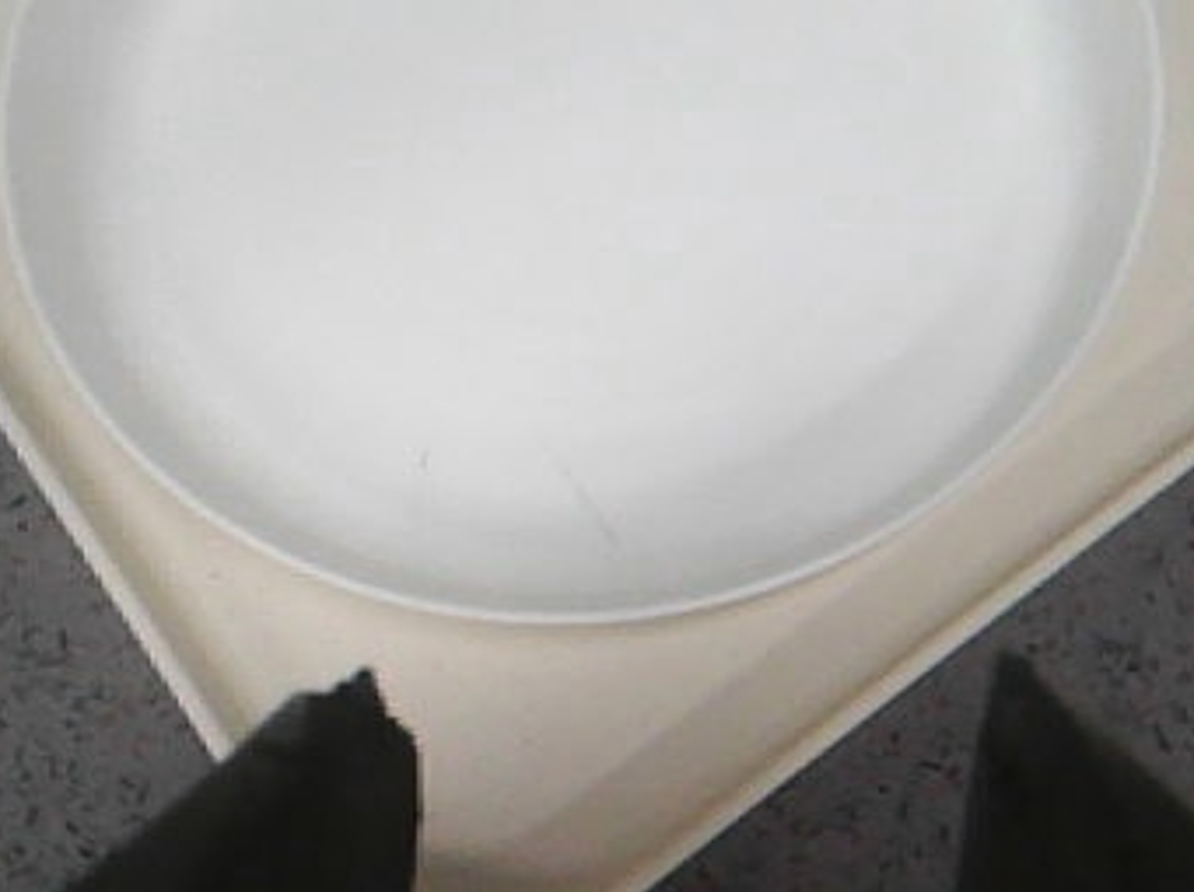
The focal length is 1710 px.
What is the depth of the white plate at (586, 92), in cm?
27.3
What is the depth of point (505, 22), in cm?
30.1
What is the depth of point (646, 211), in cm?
28.6
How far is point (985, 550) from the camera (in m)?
0.26
